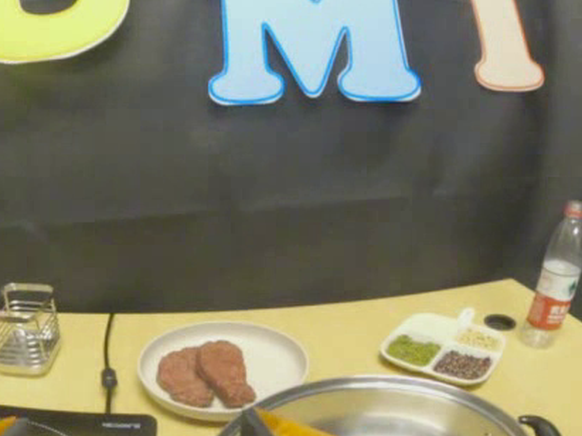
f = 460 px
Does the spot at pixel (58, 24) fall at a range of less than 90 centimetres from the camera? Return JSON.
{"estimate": true}
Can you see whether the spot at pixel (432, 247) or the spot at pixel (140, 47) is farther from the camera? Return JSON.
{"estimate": "spot at pixel (432, 247)"}
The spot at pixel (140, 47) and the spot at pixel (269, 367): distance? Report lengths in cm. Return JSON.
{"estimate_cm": 57.5}
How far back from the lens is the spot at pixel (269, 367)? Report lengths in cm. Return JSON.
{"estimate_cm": 58.5}
